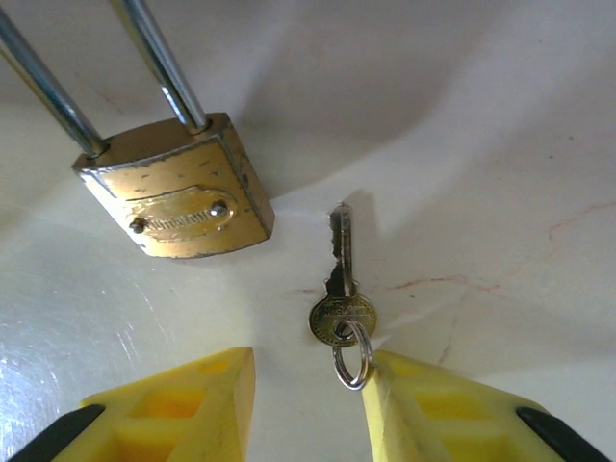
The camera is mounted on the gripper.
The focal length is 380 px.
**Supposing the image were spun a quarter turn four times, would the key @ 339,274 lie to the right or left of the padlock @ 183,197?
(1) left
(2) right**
(2)

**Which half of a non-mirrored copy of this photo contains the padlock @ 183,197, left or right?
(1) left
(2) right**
(1)

